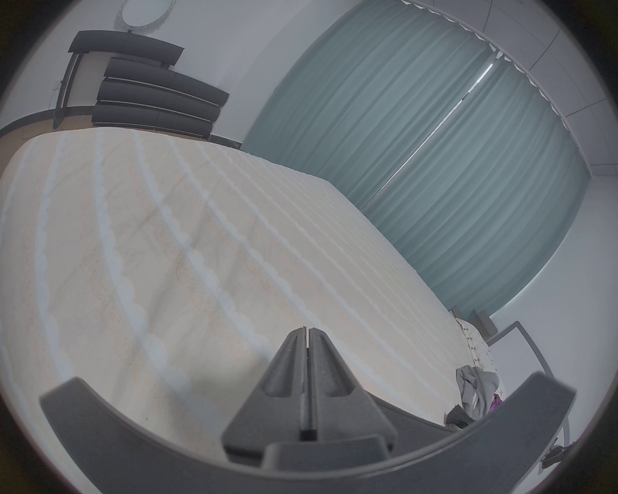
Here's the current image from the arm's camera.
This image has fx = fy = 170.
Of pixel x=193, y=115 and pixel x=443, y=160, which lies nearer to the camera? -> pixel x=443, y=160
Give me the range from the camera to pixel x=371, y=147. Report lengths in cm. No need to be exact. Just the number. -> 128
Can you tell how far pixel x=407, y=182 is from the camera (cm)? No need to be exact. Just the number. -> 122
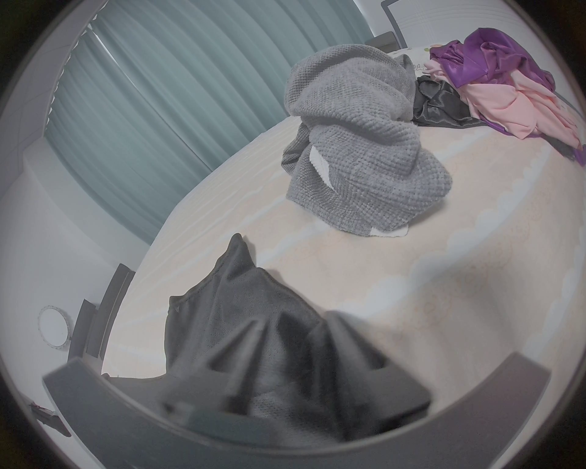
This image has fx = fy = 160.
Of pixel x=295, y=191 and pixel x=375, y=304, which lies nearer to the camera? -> pixel x=375, y=304
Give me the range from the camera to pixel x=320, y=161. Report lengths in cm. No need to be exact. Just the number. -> 12
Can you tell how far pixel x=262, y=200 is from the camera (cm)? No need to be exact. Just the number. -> 22
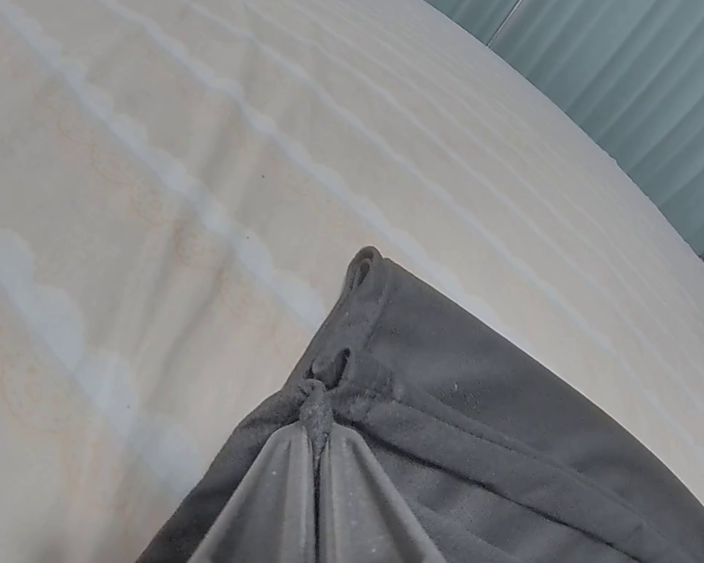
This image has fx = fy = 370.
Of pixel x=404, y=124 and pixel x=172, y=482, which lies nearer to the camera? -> pixel x=172, y=482
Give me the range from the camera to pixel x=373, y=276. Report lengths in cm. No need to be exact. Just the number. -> 15
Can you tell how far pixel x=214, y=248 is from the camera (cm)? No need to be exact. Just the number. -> 14
